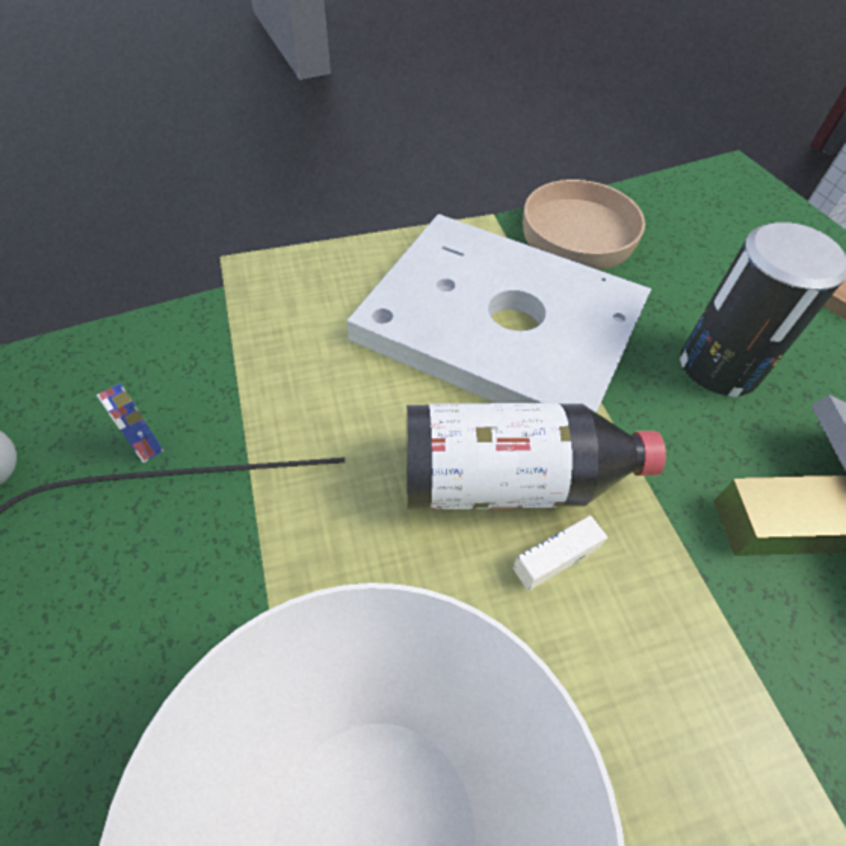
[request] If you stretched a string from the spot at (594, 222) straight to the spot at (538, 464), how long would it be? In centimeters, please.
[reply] 34.3 cm
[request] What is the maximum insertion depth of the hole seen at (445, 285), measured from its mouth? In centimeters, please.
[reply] 0.8 cm
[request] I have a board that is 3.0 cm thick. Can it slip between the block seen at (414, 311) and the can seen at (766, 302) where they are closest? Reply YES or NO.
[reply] YES
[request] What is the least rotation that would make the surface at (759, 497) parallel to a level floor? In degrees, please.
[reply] 0°
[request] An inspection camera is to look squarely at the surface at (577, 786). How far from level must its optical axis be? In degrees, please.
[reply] 20°
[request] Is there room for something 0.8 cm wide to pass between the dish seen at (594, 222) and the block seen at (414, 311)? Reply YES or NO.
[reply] YES
